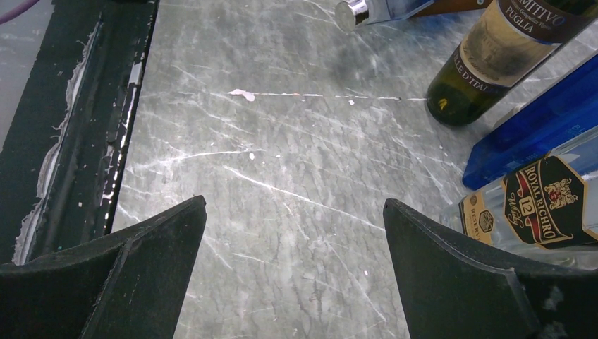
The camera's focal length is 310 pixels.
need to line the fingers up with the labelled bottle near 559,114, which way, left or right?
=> right
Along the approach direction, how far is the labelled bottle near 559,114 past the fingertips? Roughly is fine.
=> roughly 11 centimetres
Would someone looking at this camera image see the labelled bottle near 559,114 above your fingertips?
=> yes
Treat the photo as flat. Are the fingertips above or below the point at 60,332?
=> above
